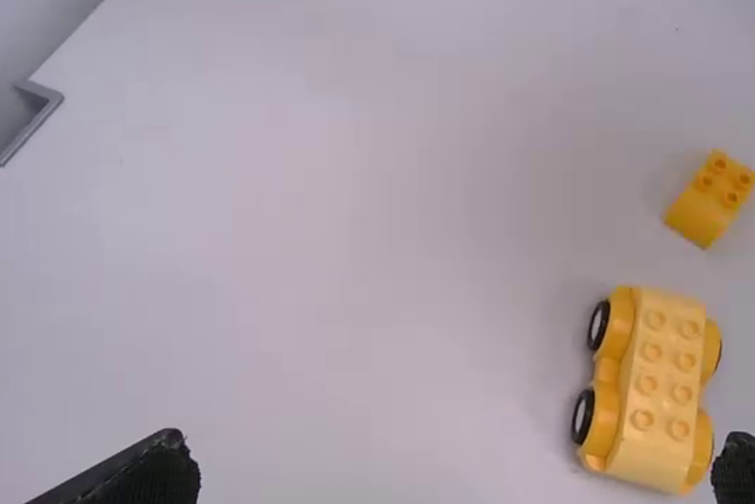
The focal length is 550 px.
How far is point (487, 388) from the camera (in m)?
0.283
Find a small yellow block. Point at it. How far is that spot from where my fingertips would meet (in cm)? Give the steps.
Where the fingertips would meet: pixel (452, 462), depth ≈ 9.5 cm
Small yellow block: pixel (711, 198), depth ≈ 31.0 cm
Ahead = object depth − fingertip depth = 31.0 − 9.5 = 21.5 cm
Right of the fingertips ≈ 14.9 cm
Down from the fingertips ≈ -7.2 cm
Straight-line distance = √(ahead² + right² + down²) = √(21.5² + 14.9² + (-7.2)²) = 27.1 cm
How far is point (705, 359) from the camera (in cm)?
26.3
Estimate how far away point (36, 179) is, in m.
0.320
